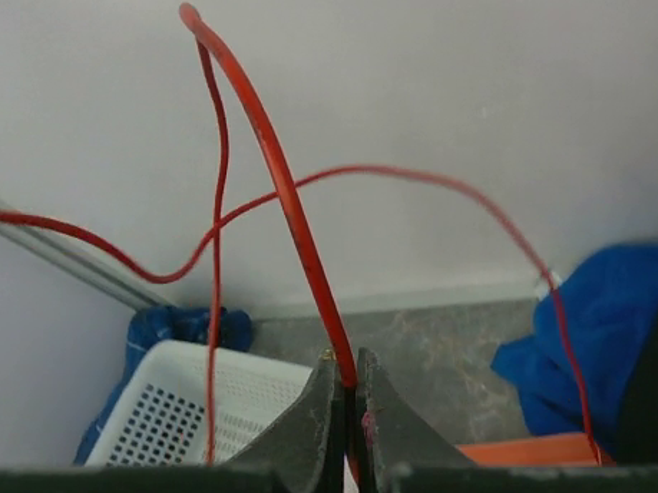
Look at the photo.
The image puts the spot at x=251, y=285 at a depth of 72 centimetres.
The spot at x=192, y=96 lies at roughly 45 centimetres from the camera.
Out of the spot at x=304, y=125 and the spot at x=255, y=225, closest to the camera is the spot at x=304, y=125.
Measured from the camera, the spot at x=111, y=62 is 44 centimetres away.
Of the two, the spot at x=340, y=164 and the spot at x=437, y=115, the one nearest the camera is the spot at x=437, y=115.
